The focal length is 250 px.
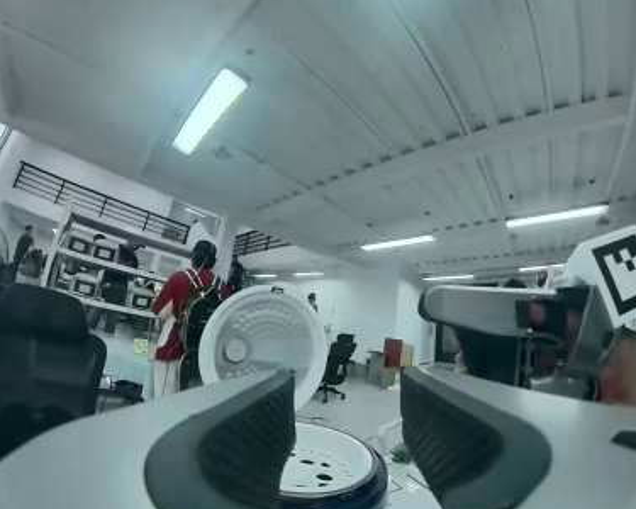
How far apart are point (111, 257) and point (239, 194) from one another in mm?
1935

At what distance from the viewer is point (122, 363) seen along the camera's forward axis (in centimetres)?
186.8

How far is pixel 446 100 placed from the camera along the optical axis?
1659mm

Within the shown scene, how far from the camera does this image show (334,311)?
18.153 feet

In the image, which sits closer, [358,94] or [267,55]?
[267,55]

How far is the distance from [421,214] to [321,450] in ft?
11.947

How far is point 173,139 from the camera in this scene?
2.025 metres

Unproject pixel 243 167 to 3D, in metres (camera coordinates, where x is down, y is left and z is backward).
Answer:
(-1.065, 0.928, -3.026)

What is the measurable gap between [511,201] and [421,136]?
174.7 centimetres

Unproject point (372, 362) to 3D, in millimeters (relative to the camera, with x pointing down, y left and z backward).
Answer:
(2270, -1101, -5047)

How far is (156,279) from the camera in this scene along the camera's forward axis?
2.756 m

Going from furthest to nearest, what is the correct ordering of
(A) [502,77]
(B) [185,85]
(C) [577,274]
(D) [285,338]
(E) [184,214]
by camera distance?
(E) [184,214] > (B) [185,85] > (A) [502,77] > (D) [285,338] > (C) [577,274]

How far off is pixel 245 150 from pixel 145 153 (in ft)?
3.989

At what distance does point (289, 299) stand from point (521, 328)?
441 millimetres

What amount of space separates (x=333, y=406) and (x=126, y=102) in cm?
438.8

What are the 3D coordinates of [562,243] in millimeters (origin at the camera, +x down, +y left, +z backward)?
(-187, -4543, -3555)

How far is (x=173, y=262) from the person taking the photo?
779.9 cm

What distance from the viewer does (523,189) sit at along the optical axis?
8.081 ft

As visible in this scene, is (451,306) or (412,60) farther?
(412,60)

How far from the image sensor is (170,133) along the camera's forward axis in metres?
2.459

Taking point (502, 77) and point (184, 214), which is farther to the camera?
point (184, 214)

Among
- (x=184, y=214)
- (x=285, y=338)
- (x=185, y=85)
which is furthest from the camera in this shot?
(x=184, y=214)

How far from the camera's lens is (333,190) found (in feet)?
10.006
